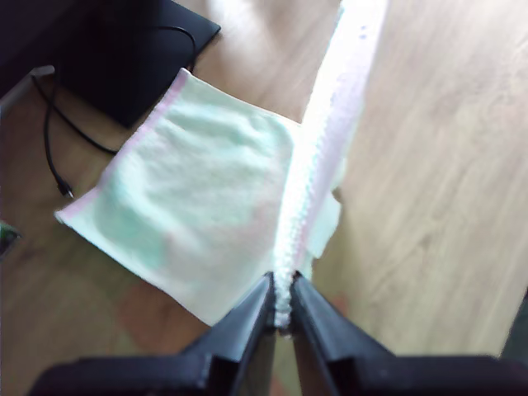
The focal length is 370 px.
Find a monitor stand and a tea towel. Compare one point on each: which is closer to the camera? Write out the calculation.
Monitor stand: pixel (124, 58), depth ≈ 47.4 cm
Tea towel: pixel (199, 199), depth ≈ 40.4 cm
Compare the depths: 40.4 < 47.4
Closer to the camera: tea towel
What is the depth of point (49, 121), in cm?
45.9
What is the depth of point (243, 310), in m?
0.101
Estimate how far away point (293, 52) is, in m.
0.464
